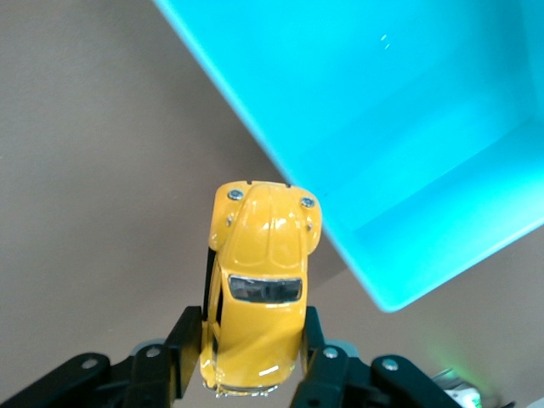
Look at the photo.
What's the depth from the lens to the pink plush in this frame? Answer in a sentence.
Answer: I can't answer that: there isn't a pink plush in the photo.
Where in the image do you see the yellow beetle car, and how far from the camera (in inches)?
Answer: (260, 290), 4.9 in
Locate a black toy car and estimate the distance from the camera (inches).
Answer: I don't see any black toy car in this image.
